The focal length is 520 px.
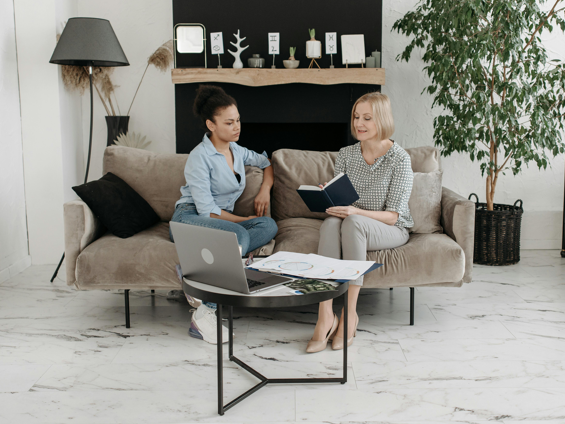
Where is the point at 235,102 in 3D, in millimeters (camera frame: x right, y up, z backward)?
(-230, 529, -2497)

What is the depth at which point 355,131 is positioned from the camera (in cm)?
241

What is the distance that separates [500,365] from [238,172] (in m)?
1.46

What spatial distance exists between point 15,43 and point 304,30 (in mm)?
1972

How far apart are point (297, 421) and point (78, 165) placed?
288 centimetres

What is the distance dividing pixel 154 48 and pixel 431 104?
2187mm

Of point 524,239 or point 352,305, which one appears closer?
point 352,305

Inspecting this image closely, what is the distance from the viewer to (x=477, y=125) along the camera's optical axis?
4091mm

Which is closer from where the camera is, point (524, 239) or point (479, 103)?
point (479, 103)

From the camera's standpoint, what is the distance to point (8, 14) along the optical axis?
3.25 metres

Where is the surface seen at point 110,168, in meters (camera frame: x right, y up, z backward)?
(-0.94, 0.24, -2.81)

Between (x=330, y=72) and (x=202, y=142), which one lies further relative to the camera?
(x=330, y=72)

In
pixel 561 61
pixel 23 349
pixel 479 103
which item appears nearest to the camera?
pixel 23 349

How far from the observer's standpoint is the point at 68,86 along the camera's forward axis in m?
3.57

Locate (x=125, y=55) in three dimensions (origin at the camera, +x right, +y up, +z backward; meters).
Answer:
(-1.15, 1.15, -3.78)

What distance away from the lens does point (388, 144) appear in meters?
2.45

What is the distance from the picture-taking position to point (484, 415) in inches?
63.1

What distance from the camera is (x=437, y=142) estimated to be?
346 cm

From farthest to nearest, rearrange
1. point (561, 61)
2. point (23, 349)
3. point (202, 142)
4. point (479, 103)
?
point (561, 61)
point (479, 103)
point (202, 142)
point (23, 349)

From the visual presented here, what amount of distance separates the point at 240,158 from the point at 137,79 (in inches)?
70.5

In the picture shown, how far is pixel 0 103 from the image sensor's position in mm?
3103

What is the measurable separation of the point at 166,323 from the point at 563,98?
2.76 metres

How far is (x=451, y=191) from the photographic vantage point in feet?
9.10
